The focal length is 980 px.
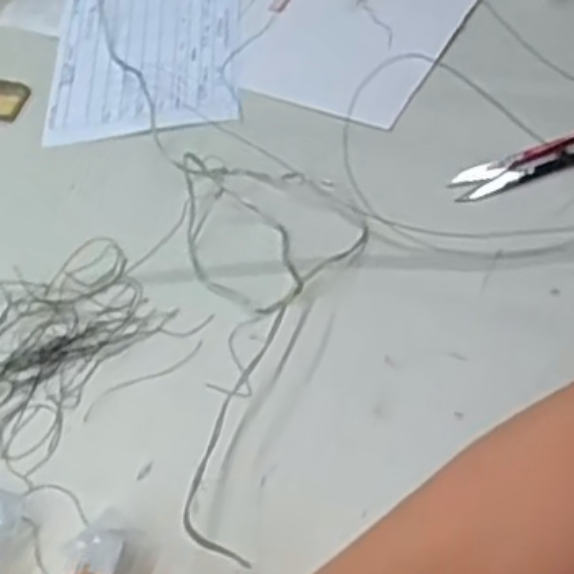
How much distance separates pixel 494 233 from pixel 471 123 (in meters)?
0.098

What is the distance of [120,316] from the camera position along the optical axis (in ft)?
1.894

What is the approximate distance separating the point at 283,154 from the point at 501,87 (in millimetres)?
163

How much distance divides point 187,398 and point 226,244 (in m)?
0.110

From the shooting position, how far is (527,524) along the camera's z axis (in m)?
0.396

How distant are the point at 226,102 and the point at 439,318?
0.251 metres

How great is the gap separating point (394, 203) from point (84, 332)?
0.204 metres

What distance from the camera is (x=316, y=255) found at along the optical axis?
57.9 centimetres

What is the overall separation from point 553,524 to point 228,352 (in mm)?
214

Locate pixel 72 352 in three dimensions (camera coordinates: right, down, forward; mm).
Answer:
(-124, 38, 563)

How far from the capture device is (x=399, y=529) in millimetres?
409

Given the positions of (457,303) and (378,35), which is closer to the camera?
(457,303)

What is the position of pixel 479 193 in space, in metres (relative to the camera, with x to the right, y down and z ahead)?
(0.119, -0.058, 0.604)

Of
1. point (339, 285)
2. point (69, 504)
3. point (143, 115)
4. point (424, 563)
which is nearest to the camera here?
point (424, 563)

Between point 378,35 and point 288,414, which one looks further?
point 378,35

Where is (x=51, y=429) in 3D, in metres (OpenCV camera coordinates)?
(-0.128, 0.077, 0.533)

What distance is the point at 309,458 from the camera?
50.1cm

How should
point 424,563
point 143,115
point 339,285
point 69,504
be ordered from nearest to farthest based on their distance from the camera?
point 424,563
point 69,504
point 339,285
point 143,115

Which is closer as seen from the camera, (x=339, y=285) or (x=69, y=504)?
(x=69, y=504)

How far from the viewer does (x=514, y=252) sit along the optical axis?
571 millimetres

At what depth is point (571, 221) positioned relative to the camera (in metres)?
0.582

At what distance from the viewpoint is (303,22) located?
0.750 meters

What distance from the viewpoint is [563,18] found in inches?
28.71
